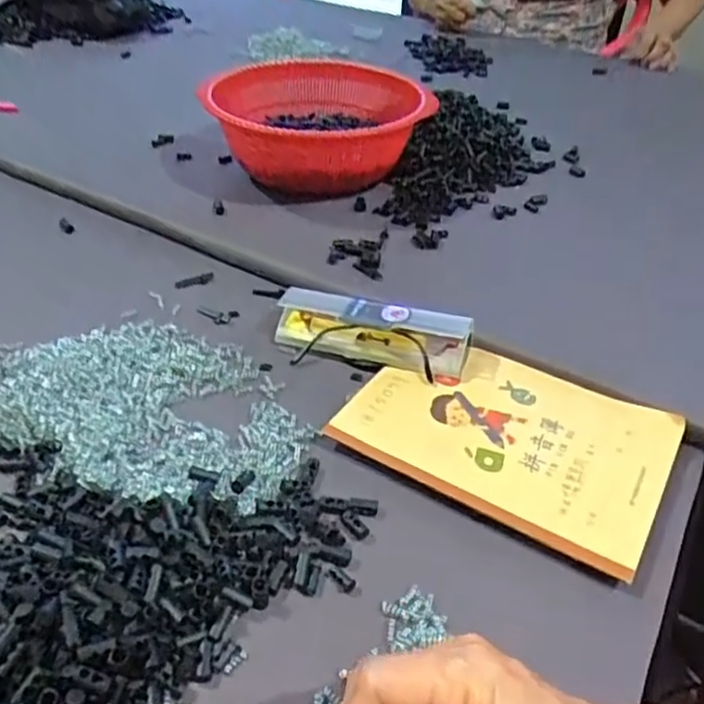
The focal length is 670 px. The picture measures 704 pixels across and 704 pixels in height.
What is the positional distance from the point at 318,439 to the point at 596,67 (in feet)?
3.18

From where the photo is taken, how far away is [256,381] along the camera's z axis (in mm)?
518

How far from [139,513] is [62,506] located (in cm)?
5.2

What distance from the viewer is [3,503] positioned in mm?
417

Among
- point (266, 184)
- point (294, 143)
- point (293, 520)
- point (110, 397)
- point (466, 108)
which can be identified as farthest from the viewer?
point (466, 108)

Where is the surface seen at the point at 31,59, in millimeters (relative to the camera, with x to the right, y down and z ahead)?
(-557, -507, 1166)

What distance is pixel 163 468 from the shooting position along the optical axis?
43.8 centimetres

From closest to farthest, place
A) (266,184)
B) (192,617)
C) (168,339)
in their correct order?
(192,617), (168,339), (266,184)

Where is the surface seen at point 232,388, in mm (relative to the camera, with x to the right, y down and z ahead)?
(-91, 28, 512)

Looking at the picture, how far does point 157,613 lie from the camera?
34.7 cm

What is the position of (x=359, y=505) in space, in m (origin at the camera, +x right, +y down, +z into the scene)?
(0.005, 0.096, 0.423)

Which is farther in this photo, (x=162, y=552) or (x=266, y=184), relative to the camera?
(x=266, y=184)

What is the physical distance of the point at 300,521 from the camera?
41.1cm

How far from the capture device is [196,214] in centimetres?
69.9

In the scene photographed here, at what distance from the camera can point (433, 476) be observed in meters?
0.43

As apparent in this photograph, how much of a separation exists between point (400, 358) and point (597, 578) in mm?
212

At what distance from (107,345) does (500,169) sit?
492 millimetres

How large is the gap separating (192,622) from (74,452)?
0.15 metres

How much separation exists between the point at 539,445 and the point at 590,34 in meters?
1.27

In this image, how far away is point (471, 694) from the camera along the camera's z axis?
245 millimetres

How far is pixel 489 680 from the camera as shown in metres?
0.25

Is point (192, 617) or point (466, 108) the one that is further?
point (466, 108)
